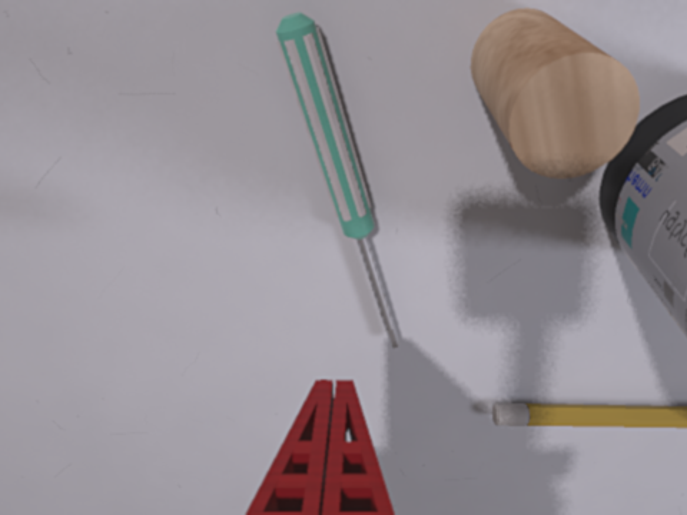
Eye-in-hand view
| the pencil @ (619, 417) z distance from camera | 0.241m |
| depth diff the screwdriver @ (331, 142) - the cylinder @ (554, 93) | 0.049m |
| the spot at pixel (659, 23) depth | 0.157m |
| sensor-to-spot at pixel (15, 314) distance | 0.223m |
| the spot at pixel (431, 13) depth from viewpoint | 0.158m |
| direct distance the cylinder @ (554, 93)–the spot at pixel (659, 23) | 0.068m |
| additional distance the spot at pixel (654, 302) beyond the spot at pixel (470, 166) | 0.031m |
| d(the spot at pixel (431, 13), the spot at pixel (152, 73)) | 0.084m |
